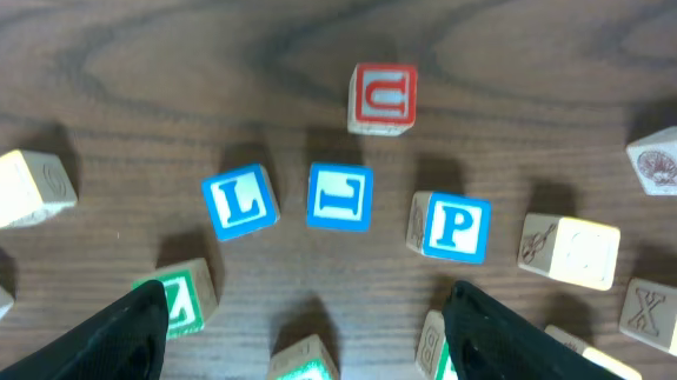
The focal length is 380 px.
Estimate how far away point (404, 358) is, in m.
0.208
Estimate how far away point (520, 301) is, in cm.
20.9
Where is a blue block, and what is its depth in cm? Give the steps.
Pixel: (340, 185)
Edges: (337, 228), (343, 165)
Size in the image = sqrt((343 - 337)**2 + (228 - 165)**2) = 63 px
Actual size ~ 3.0 cm
Depth = focal length * actual size / size in the image = 380 * 3.0 / 63 = 18.1 cm
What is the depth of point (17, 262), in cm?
21.2
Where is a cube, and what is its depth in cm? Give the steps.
Pixel: (383, 108)
Edges: (348, 97), (415, 101)
Size in the image = sqrt((415 - 348)**2 + (101 - 97)**2) = 67 px
Actual size ~ 3.3 cm
Depth = focal length * actual size / size in the image = 380 * 3.3 / 67 = 18.7 cm
